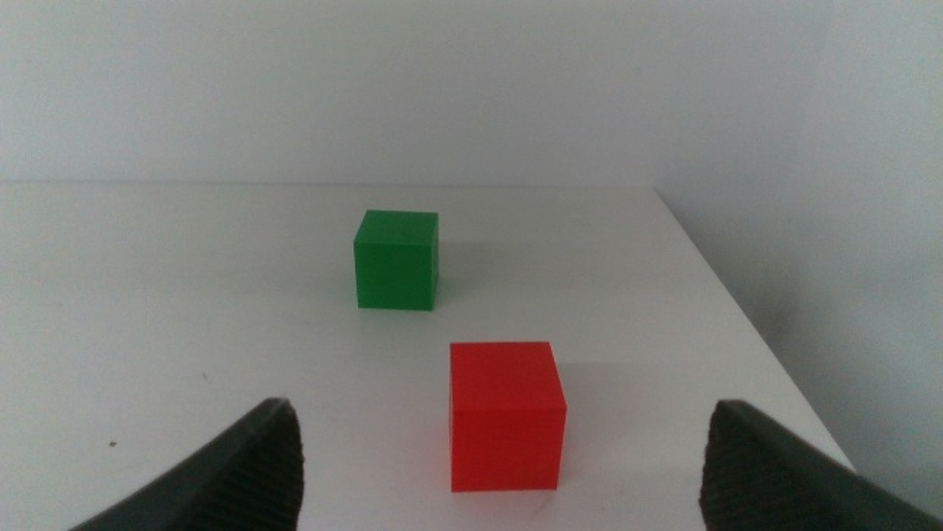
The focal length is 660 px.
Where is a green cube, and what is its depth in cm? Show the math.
Position in the image: (397, 258)
Edge pixels: (394, 309), (398, 210)
Apparent span = √((398 - 394)² + (309 - 210)²) = 99 px
True span ≈ 7.0 cm
Distance from the camera = focal length · true span / apparent span = 660 · 7.0 / 99 = 46.7 cm
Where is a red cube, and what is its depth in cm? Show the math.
Position in the image: (506, 416)
Edge pixels: (508, 342), (508, 490)
Apparent span = 490 - 342 = 148 px
True span ≈ 6.8 cm
Distance from the camera = focal length · true span / apparent span = 660 · 6.8 / 148 = 30.3 cm
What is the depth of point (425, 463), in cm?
32.4
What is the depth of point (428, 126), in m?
0.609
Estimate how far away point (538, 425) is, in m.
0.290
